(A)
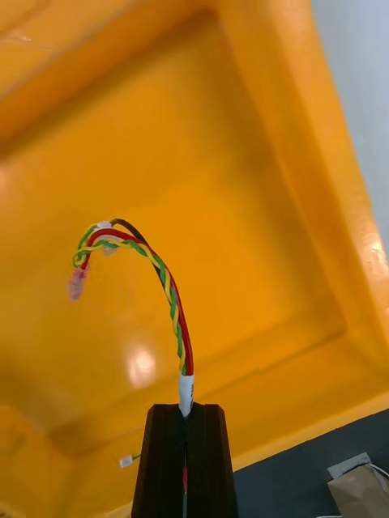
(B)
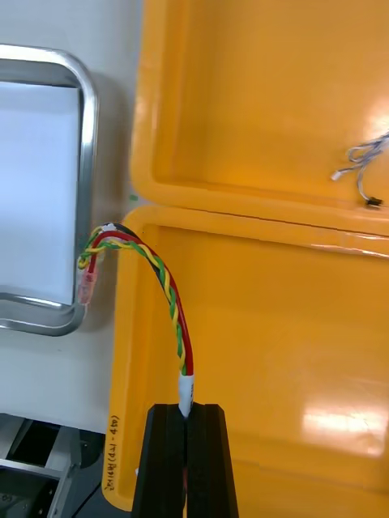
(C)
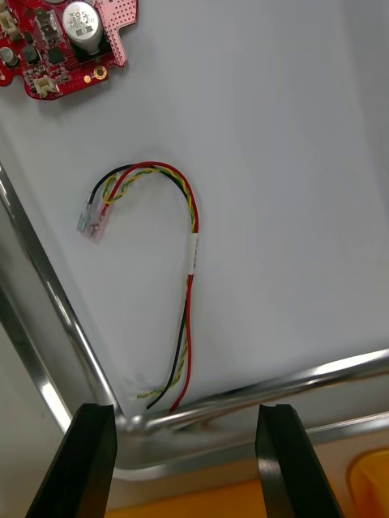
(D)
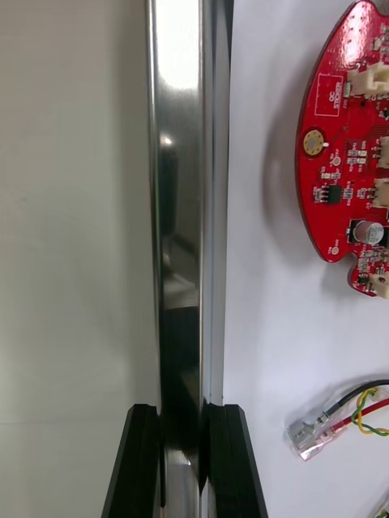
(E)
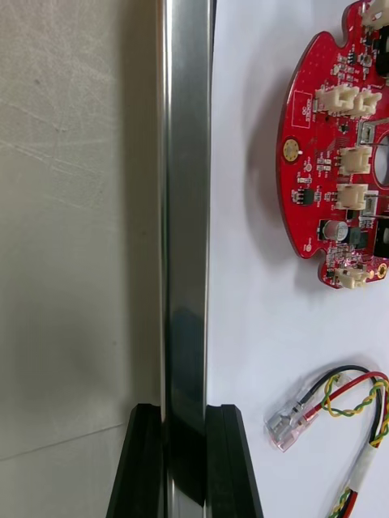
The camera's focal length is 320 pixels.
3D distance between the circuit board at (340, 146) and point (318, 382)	98 mm
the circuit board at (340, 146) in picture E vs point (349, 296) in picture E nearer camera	the circuit board at (340, 146) in picture E
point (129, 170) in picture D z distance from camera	101 mm
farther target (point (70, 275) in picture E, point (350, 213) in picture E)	point (350, 213) in picture E
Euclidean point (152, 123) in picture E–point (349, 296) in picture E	108 mm
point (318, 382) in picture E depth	139 mm
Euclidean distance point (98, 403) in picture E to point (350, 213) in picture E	111 mm
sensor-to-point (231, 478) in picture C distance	232 mm
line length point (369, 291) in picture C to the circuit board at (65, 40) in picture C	203 mm
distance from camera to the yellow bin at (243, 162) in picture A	218 mm
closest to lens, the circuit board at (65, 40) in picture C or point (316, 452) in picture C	the circuit board at (65, 40) in picture C
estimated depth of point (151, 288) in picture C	189 mm
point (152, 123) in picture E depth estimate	94 mm
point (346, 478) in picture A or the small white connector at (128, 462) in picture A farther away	point (346, 478) in picture A
